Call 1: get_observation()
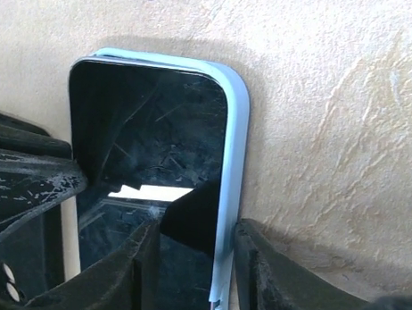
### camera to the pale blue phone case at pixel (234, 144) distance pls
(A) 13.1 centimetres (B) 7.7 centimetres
(A)

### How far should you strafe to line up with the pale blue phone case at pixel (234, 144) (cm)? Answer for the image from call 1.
1.3 centimetres to the right

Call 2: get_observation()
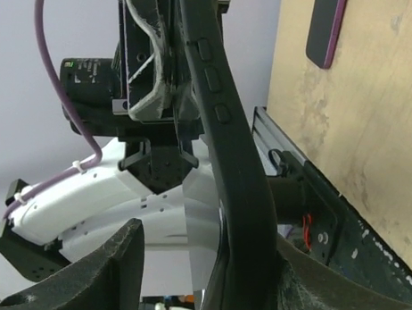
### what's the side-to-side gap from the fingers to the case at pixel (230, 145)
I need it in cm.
1.0 centimetres to the right

